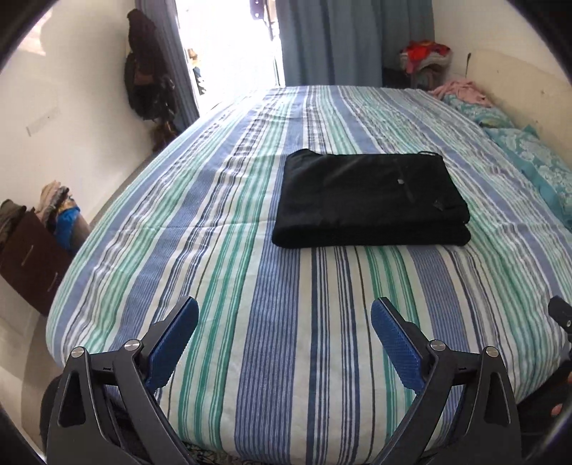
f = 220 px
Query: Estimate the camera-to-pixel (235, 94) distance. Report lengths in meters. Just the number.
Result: 1.30
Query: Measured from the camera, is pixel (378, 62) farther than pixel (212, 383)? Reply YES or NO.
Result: YES
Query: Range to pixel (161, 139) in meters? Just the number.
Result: 2.02
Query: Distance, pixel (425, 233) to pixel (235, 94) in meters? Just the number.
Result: 1.54
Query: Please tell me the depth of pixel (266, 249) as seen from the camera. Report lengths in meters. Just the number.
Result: 0.30
